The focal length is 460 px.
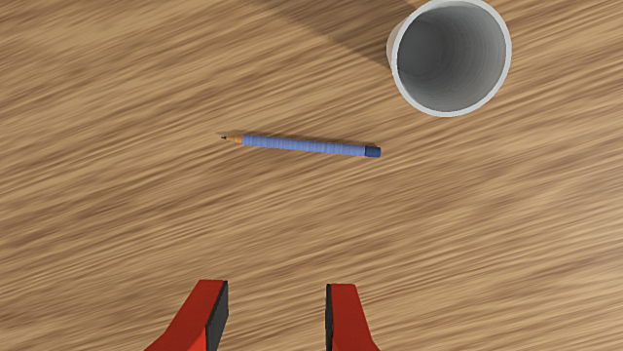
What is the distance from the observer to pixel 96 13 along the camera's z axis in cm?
37.5

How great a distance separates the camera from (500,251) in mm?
428

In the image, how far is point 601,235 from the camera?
41.9 cm

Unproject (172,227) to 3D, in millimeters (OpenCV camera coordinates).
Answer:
(-129, 49, 433)

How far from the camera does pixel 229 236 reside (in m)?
0.433

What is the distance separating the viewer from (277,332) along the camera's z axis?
0.465 meters

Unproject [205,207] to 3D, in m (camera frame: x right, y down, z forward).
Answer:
(-0.097, 0.029, 0.425)

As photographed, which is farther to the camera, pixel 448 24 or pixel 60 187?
pixel 60 187

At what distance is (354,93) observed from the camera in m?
0.387

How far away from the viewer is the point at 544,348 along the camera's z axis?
1.507 feet

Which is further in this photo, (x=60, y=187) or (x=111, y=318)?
(x=111, y=318)

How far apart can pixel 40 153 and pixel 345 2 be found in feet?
0.974

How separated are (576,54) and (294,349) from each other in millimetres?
371

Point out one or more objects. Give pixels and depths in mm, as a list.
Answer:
- cup (450, 56): 353 mm
- pen (306, 145): 394 mm

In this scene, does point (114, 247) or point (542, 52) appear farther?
point (114, 247)

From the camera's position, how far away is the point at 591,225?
1.367 feet

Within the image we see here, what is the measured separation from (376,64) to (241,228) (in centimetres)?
18.9

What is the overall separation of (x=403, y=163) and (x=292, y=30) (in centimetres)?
14.6
